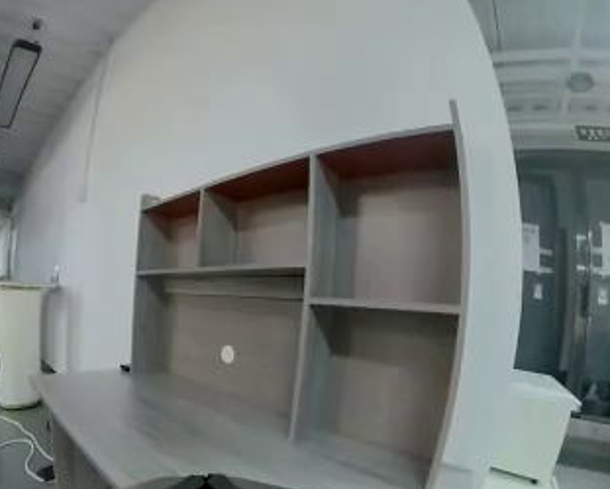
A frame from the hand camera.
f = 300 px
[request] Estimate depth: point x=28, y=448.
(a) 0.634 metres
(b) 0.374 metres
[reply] (a) 0.634 metres
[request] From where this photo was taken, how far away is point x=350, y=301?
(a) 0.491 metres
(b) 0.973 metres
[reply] (a) 0.491 metres
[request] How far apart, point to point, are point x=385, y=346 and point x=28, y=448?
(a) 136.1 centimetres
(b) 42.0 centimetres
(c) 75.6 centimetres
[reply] (a) 136.1 centimetres
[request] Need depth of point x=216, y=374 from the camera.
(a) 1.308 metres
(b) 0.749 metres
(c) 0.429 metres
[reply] (b) 0.749 metres
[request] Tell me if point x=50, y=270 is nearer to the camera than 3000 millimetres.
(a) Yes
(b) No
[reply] (a) Yes
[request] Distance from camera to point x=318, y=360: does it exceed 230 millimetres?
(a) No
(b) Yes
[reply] (b) Yes
